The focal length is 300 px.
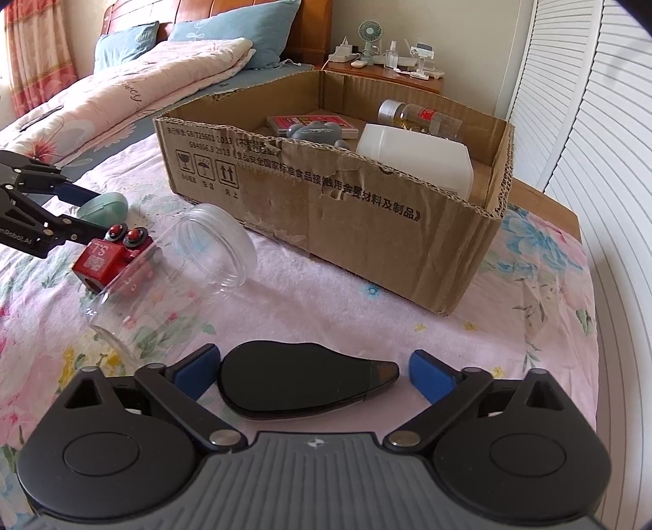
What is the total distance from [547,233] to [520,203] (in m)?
0.051

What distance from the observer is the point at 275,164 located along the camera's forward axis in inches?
6.43

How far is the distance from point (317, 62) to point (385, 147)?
1.199 metres

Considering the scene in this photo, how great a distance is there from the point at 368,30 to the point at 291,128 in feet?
3.798

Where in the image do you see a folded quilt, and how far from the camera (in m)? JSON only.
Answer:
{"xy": [135, 82], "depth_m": 0.604}

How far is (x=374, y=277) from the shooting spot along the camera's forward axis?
17.9cm

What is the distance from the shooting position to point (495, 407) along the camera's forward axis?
7.7 centimetres

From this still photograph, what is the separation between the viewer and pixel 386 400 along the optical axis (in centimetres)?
14.1

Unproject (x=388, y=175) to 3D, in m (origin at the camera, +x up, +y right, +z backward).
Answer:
(0.048, 0.033, -0.130)

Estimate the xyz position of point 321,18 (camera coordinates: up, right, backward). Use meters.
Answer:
(1.093, 0.024, -0.921)

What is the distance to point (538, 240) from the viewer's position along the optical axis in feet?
0.748

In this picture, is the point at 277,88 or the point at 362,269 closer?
the point at 362,269

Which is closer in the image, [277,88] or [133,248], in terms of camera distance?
[133,248]

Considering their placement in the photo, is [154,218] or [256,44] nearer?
[154,218]

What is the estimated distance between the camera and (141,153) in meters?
0.323

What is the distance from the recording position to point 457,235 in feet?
0.422

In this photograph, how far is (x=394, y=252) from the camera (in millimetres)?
158

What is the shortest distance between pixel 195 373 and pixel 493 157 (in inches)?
14.25
